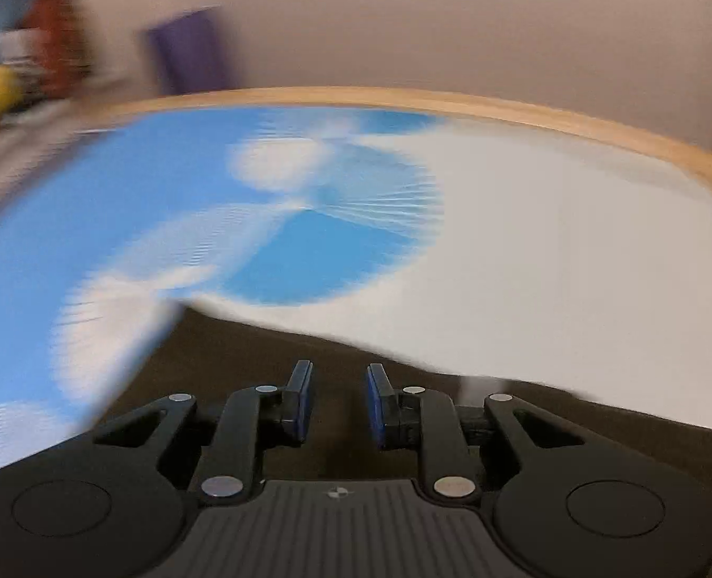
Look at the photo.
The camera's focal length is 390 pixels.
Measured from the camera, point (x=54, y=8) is 639 millimeters away.
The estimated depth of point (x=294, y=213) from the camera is 381 millimeters.
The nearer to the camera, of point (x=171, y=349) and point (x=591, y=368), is point (x=591, y=368).
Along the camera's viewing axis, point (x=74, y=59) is 775 millimeters out.
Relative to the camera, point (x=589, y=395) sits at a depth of 203 millimeters.
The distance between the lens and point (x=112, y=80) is 927 millimeters.
